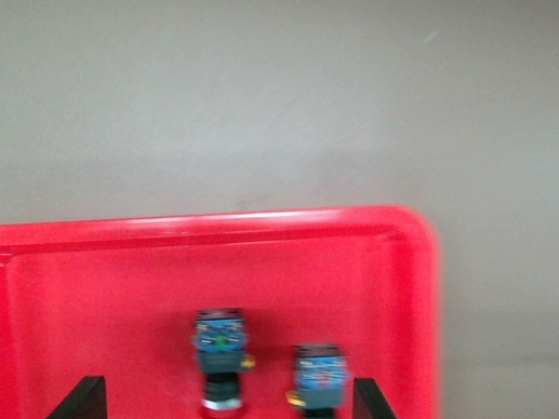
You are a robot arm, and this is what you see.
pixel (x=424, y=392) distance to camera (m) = 0.310
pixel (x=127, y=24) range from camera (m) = 0.293
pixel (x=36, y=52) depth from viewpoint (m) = 0.286
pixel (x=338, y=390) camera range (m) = 0.300
